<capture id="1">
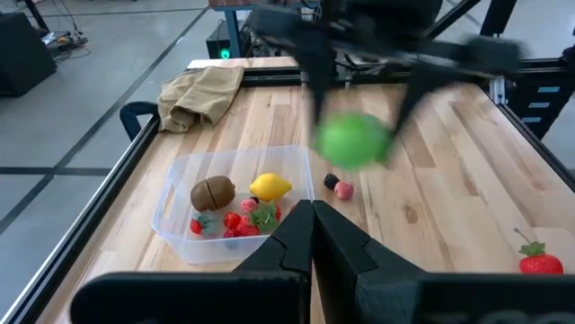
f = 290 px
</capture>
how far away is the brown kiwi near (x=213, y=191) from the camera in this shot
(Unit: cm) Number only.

42.8

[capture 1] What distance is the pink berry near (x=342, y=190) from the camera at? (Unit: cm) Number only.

45.6

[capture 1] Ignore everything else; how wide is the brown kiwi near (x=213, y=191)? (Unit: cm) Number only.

6.7

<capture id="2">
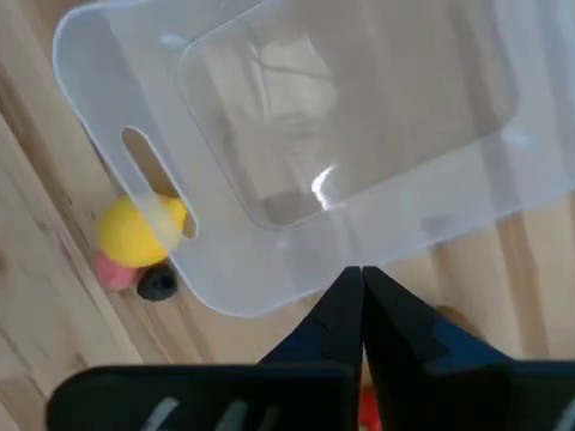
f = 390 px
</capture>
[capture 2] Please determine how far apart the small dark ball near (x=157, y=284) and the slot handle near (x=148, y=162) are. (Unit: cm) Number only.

7.8

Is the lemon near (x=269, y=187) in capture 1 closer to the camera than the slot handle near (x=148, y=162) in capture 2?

no

